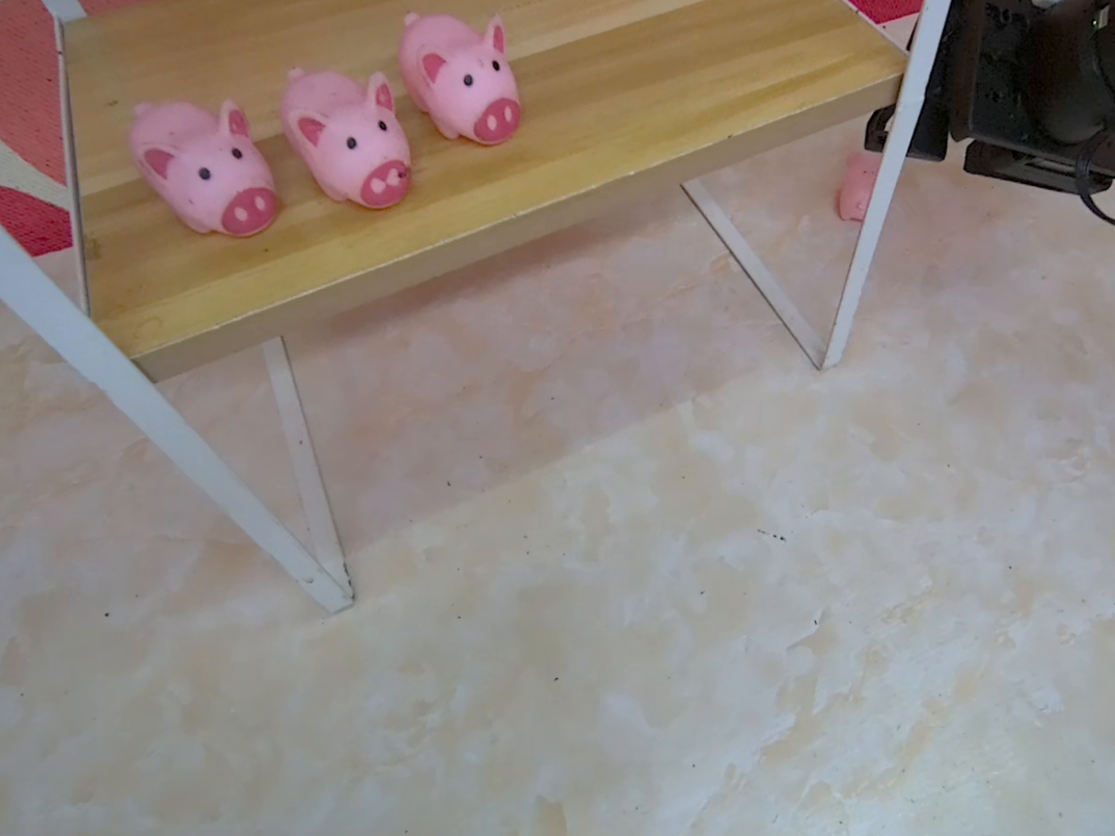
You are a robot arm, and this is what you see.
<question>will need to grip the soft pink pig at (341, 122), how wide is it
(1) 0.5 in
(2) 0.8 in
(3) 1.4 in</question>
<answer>3</answer>
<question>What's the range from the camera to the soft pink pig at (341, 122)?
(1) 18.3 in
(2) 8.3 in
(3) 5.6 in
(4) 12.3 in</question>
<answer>2</answer>
